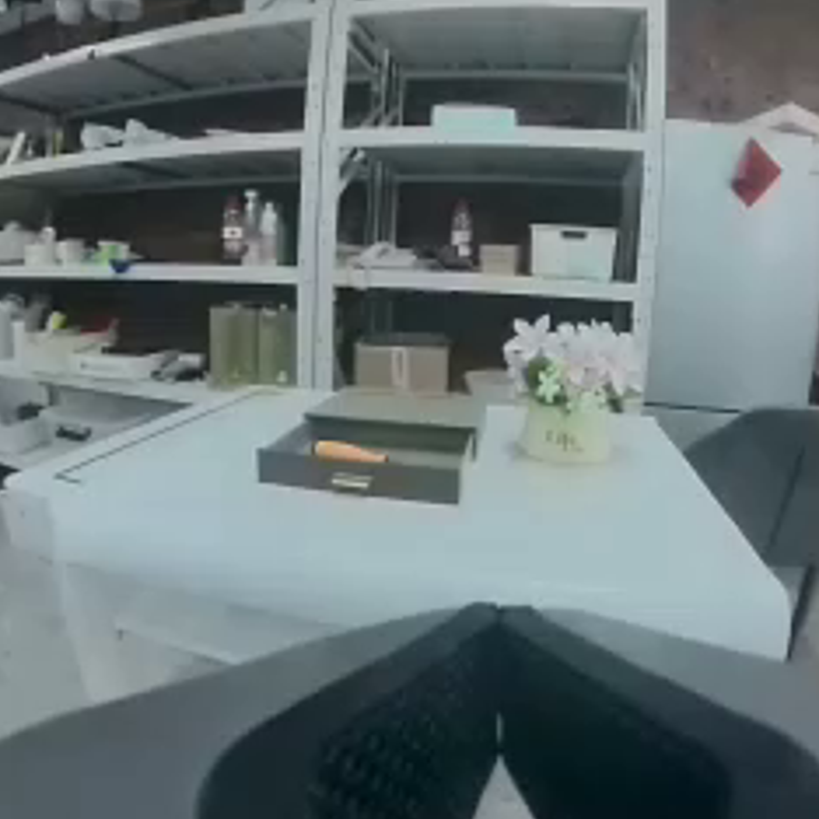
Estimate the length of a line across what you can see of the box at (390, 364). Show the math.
Physical span ~ 27.6 cm
Edge pixels: (355, 364), (446, 364)
Apparent span = 446 - 355 = 91 px
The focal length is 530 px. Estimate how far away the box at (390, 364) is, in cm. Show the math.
Distance = focal length * physical span / apparent span = 530 * 27.6 / 91 = 160.7 cm
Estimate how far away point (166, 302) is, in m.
2.369
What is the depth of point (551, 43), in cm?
168.8
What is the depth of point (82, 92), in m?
1.990
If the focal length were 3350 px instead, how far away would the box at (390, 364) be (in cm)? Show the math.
Distance = focal length * physical span / apparent span = 3350 * 27.6 / 91 = 1016.0 cm
